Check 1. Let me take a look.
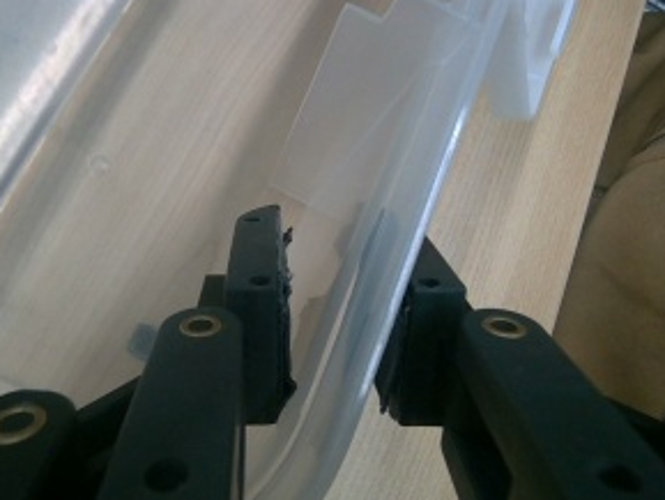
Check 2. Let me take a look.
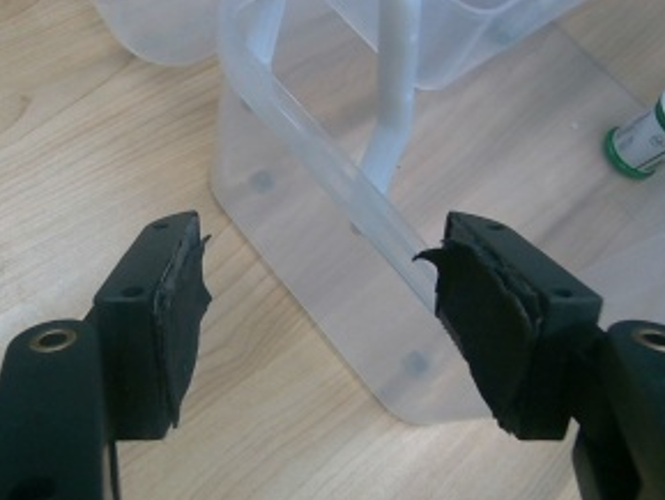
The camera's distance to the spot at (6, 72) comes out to 0.24 meters.
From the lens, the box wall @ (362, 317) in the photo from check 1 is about 0.09 meters away.
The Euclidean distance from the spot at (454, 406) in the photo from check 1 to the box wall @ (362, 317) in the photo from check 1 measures 0.02 meters.
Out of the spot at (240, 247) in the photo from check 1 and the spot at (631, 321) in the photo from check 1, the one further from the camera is the spot at (631, 321) in the photo from check 1.
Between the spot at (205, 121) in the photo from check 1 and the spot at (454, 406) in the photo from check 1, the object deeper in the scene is the spot at (205, 121) in the photo from check 1.
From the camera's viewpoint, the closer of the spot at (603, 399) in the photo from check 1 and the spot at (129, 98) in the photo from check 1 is the spot at (603, 399) in the photo from check 1.
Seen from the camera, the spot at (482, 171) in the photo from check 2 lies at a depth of 0.31 meters.
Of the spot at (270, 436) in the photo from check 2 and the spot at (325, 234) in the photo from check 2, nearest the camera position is the spot at (270, 436) in the photo from check 2.
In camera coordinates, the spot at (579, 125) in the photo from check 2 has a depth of 0.35 meters.
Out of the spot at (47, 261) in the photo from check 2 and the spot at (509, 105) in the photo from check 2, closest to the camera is the spot at (47, 261) in the photo from check 2.
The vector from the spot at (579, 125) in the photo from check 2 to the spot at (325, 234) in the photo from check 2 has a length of 0.21 meters.
